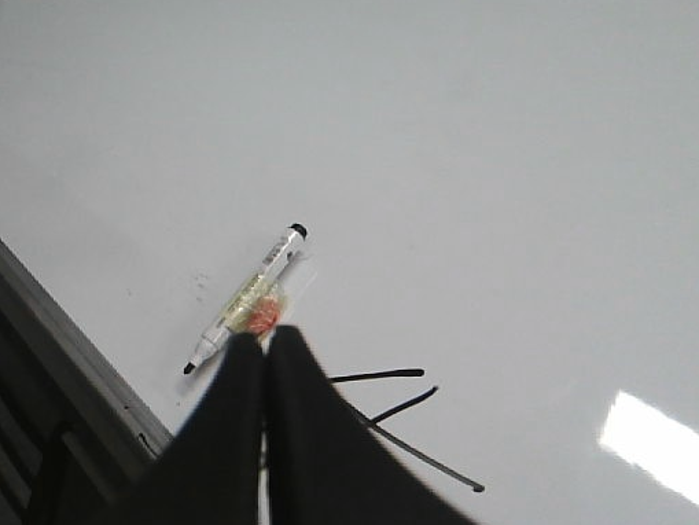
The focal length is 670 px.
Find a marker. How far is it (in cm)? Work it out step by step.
Position in the image: (230, 322)
Edges: (194, 368), (305, 230)
Apparent span = sqrt((305 - 194)^2 + (368 - 230)^2) = 177 px
Physical span: about 12.2 cm
Depth = focal length * physical span / apparent span = 670 * 12.2 / 177 = 46.2 cm
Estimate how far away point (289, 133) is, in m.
0.582
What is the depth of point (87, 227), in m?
0.576
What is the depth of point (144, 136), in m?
0.637
